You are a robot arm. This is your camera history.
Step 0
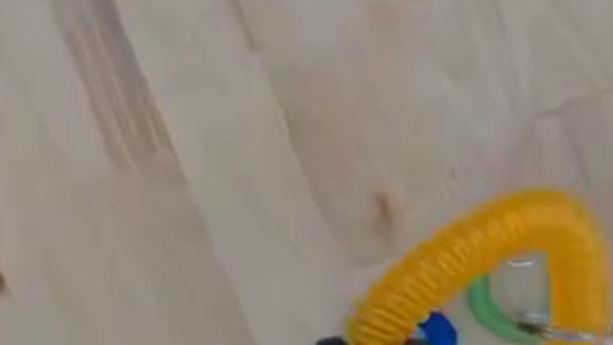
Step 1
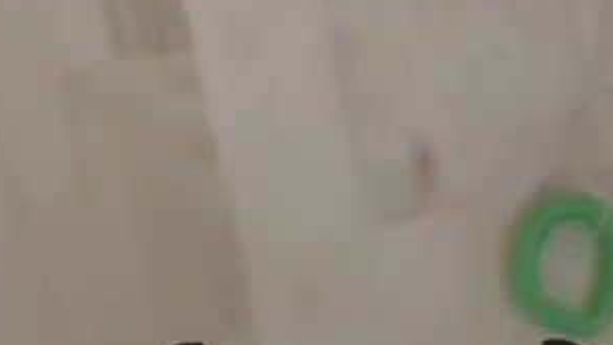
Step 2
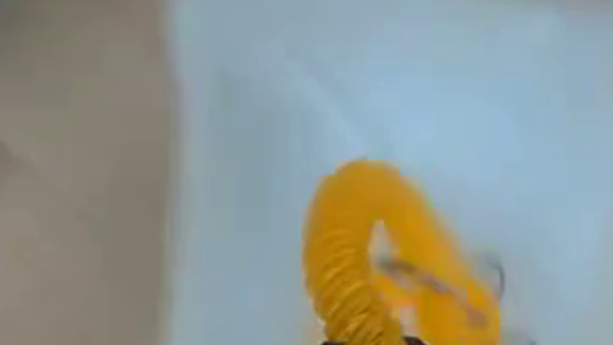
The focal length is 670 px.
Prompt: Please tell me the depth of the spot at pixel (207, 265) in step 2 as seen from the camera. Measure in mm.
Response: Looking through the camera, the spot at pixel (207, 265) in step 2 is about 202 millimetres away.

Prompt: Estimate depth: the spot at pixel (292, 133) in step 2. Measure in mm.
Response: The spot at pixel (292, 133) in step 2 lies at roughly 201 millimetres from the camera.

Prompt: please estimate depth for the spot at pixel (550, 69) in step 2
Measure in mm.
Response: By my estimate, the spot at pixel (550, 69) in step 2 is 206 millimetres from the camera.

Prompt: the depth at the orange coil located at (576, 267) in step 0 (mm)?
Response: The depth of the orange coil located at (576, 267) in step 0 is 100 millimetres.

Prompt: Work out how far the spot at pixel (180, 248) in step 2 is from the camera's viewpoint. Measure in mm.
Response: The camera sees the spot at pixel (180, 248) in step 2 at a depth of 201 millimetres.

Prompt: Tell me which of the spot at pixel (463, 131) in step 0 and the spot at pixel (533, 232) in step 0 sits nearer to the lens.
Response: Comparing the spot at pixel (463, 131) in step 0 and the spot at pixel (533, 232) in step 0, the smaller distance from the camera belongs to the spot at pixel (533, 232) in step 0.

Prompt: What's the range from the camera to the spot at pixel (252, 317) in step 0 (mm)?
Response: The estimated depth of the spot at pixel (252, 317) in step 0 from the camera is 280 millimetres.

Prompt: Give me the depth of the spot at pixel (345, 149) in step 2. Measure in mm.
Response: Relative to the camera, the spot at pixel (345, 149) in step 2 sits at a depth of 203 millimetres.

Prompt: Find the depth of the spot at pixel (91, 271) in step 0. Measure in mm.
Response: The camera's distance to the spot at pixel (91, 271) in step 0 comes out to 280 millimetres.

